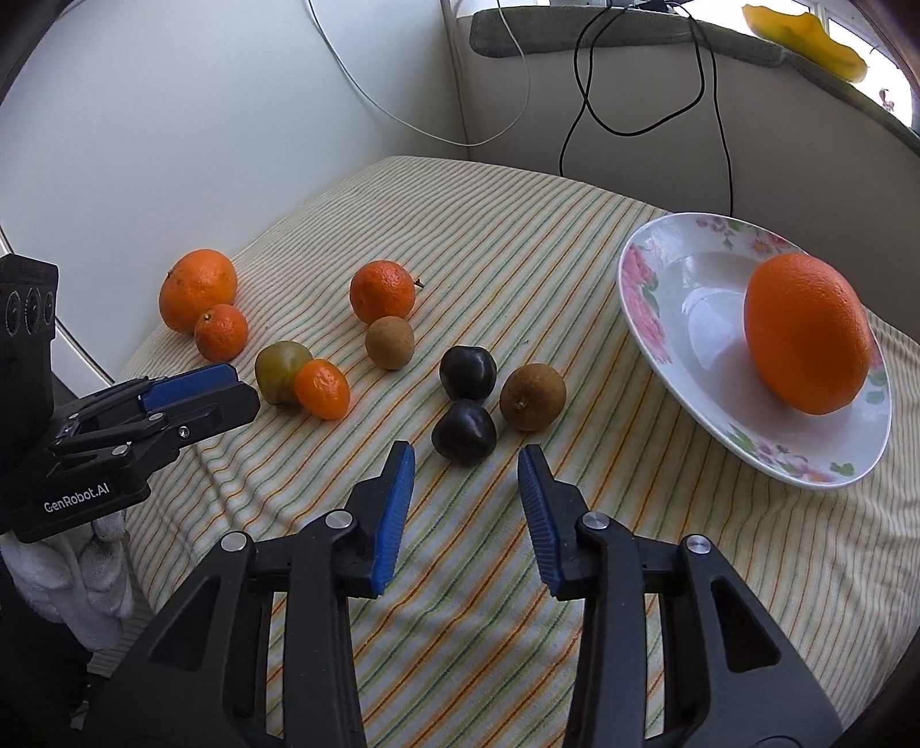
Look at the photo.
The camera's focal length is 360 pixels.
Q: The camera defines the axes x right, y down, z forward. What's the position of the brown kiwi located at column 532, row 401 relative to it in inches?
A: (1.0, 0.6, 5.2)
